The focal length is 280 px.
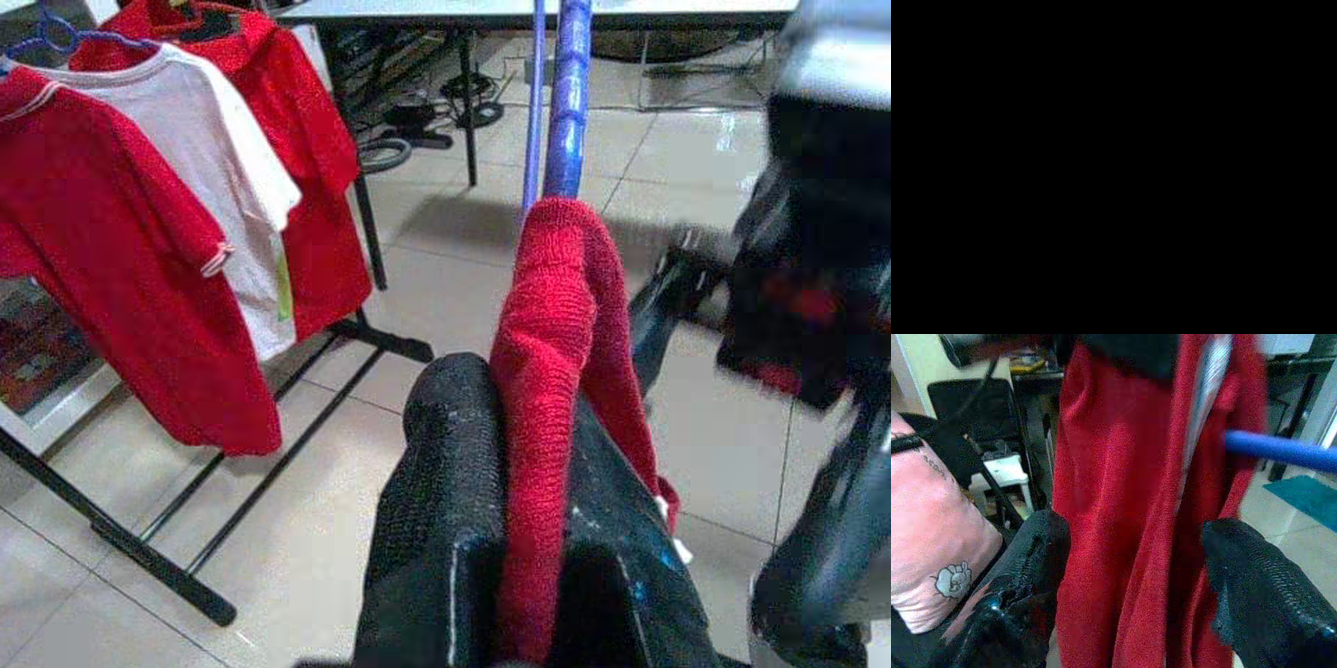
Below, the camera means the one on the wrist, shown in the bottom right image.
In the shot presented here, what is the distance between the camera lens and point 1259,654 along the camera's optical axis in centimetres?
6.5

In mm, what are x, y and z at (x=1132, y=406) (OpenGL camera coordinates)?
(9, 42, -124)

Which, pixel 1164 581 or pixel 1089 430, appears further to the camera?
pixel 1089 430

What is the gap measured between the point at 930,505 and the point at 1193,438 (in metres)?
0.610

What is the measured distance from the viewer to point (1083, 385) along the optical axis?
0.450 feet

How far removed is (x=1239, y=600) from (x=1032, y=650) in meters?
0.054

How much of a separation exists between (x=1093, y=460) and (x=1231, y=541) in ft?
0.307

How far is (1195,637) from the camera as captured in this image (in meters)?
0.124

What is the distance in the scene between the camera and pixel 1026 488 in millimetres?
1287

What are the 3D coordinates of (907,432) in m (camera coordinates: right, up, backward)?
(-0.431, 0.142, -0.582)

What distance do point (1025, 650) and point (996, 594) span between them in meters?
0.014

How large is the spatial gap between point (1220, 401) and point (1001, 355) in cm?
10.4

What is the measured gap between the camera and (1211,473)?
0.103 metres

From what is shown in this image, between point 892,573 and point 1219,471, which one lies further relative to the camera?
point 892,573

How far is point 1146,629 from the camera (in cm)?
12.1

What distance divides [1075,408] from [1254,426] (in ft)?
0.284

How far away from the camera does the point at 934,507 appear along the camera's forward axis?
0.567 m

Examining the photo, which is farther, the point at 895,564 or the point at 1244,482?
the point at 895,564

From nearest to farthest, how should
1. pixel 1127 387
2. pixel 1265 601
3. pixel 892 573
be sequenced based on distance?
pixel 1265 601 < pixel 1127 387 < pixel 892 573

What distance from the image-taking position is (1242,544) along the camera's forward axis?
0.262 feet

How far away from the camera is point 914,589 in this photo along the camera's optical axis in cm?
55.7

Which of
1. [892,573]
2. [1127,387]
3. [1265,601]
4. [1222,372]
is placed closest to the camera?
[1265,601]

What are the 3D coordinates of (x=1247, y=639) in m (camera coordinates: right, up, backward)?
(0.034, -0.035, -0.070)
